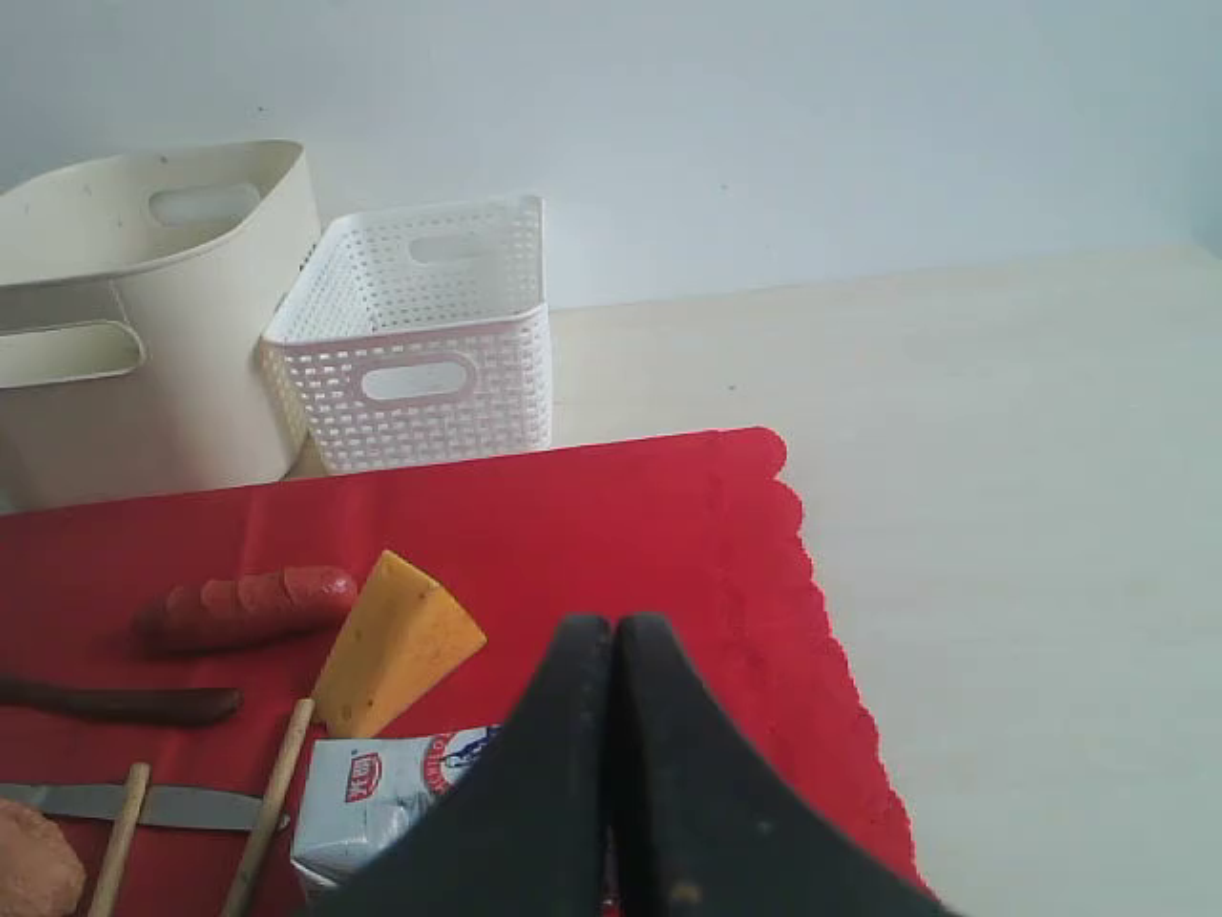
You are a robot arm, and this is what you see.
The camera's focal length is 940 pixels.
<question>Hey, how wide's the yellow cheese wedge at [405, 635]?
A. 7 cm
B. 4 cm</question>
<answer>B</answer>
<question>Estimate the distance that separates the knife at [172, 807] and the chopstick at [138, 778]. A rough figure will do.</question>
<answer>2 cm</answer>
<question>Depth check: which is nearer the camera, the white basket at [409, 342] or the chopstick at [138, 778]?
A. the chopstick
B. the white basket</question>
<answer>A</answer>
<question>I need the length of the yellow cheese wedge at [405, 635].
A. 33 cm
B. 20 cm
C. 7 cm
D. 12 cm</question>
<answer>C</answer>
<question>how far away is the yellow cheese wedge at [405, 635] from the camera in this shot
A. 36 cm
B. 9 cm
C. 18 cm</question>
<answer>A</answer>
